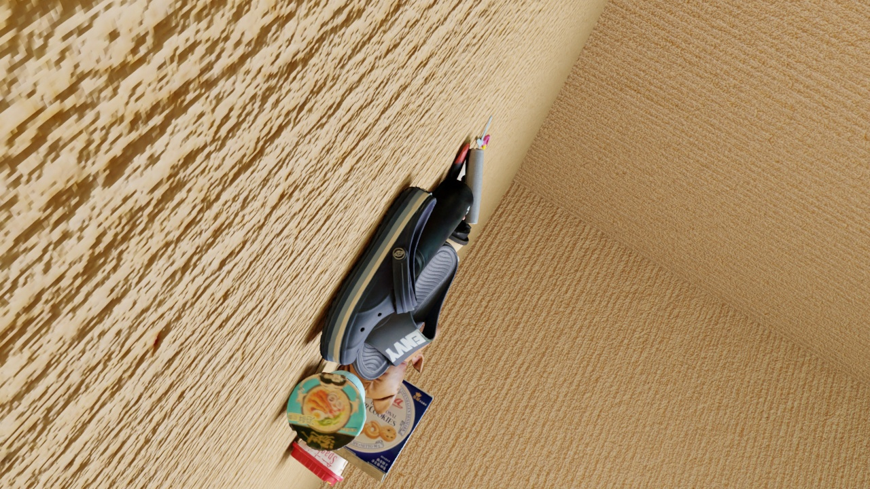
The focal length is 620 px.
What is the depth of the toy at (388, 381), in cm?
114.2
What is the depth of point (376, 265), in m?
0.762
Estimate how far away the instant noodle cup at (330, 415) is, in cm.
92.7
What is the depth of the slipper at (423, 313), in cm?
102.8
